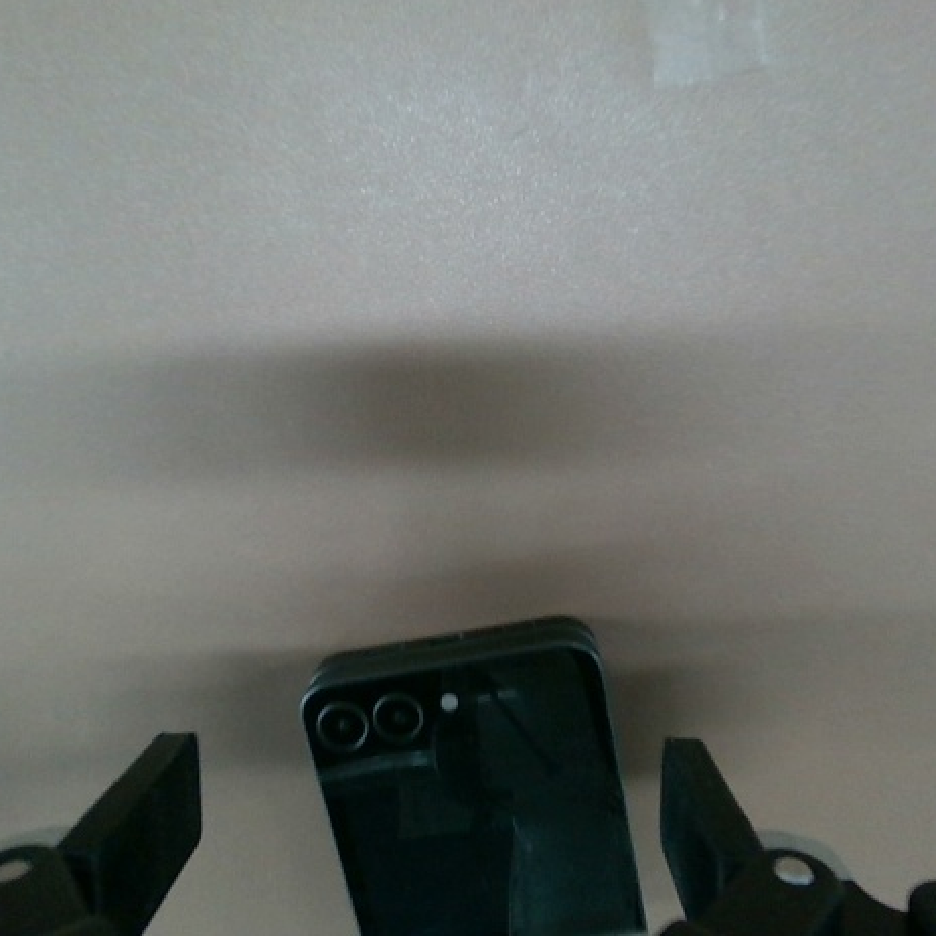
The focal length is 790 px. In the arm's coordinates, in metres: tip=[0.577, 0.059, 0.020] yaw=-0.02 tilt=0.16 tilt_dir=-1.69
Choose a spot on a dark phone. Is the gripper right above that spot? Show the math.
Dark phone: at (477, 785)
Going straight down, the gripper lands at: (438, 714)
Error right in the picture ≈ 0.008 m
Error up in the picture ≈ -0.018 m
Picture right, in the arm's axes = (cos(yaw), sin(yaw)) = (cos(-0.02), sin(-0.02)) = (1.000, -0.020)
Picture up, in the arm's axes = (-sin(yaw), cos(yaw)) = (0.020, 1.000)
Move = error right × picture right + error up × picture up = 0.008 × (1.000, -0.020) + (-0.018) × (0.020, 1.000) = (0.008, -0.018) m
Target = tip + move = (0.577, 0.059) + (0.008, -0.018) = (0.585, 0.041) m
Distance to move = √(0.008² + (-0.018)²) = 0.01970 m
Lined up (within 0.02 m)? 0.01970 < 0.02, so yes
